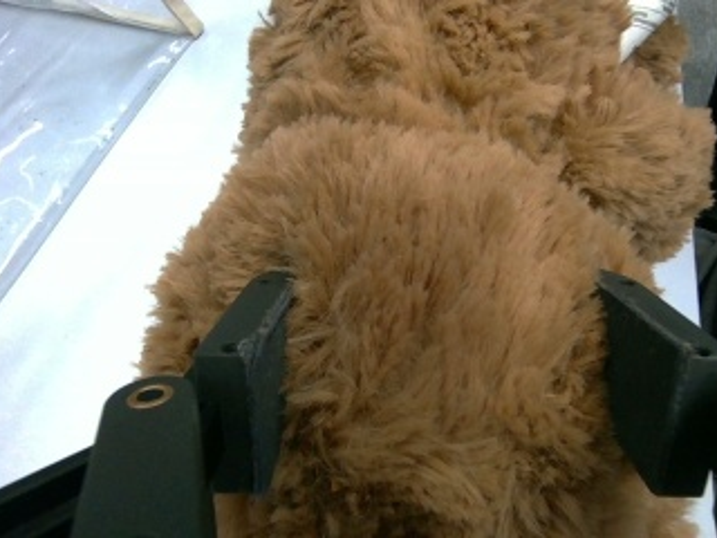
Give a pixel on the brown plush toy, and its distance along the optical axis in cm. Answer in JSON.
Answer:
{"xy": [449, 279], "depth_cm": 8.9}

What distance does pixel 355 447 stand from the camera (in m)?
0.08

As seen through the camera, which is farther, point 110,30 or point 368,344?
point 110,30

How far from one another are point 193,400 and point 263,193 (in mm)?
56

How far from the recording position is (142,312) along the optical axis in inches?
8.36

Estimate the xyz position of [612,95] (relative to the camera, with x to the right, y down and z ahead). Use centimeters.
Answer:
(8.3, -5.7, 15.2)

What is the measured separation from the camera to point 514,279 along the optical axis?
9.0 cm

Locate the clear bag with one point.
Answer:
(23,144)

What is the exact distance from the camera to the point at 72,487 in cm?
6.3

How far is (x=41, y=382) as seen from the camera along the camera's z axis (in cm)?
20.0

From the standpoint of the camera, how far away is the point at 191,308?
4.11 inches

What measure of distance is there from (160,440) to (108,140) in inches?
9.65

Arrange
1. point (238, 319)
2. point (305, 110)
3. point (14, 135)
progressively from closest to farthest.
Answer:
point (238, 319), point (305, 110), point (14, 135)

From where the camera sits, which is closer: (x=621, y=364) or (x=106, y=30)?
(x=621, y=364)

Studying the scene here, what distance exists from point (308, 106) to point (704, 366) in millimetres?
123

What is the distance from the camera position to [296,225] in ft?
0.32

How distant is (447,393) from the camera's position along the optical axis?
83mm

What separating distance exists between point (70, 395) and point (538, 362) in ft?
0.61

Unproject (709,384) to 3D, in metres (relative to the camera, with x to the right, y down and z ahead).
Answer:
(0.050, 0.017, 0.065)
